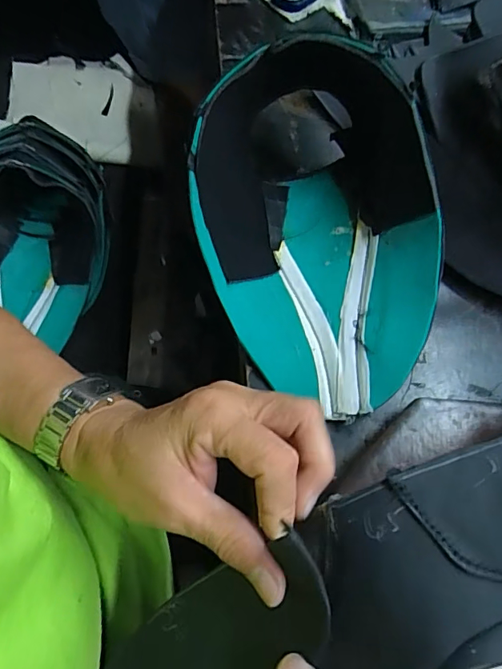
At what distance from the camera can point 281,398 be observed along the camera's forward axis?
0.23m

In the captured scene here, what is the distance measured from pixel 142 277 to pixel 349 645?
1155 millimetres

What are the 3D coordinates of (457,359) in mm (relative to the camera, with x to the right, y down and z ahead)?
(154, 18, 343)

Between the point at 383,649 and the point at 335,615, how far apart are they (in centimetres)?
2.1

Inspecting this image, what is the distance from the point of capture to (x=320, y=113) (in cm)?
42.8

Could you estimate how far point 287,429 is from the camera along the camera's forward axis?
21.8 cm

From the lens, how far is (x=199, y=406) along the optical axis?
0.716ft

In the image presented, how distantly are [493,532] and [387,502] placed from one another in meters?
0.04

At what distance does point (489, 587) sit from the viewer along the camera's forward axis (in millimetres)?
185

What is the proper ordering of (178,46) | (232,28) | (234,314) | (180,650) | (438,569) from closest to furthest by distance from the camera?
(438,569) < (180,650) < (234,314) < (232,28) < (178,46)

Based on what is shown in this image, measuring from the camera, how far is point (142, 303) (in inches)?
50.71

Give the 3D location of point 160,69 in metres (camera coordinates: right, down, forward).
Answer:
(-0.139, -0.412, 0.723)

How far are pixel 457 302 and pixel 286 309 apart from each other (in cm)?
13.6

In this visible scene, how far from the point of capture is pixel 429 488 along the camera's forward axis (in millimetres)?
197

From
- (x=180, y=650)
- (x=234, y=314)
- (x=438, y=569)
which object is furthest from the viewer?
(x=234, y=314)

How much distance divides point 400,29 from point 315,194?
20.7 cm

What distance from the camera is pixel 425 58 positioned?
0.34 meters

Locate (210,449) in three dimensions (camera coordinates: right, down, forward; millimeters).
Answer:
(-18, 52, 213)

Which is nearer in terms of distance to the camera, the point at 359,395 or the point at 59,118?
the point at 359,395

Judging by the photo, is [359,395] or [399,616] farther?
[359,395]

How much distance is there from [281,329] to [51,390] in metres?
0.15

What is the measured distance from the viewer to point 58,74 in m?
0.73
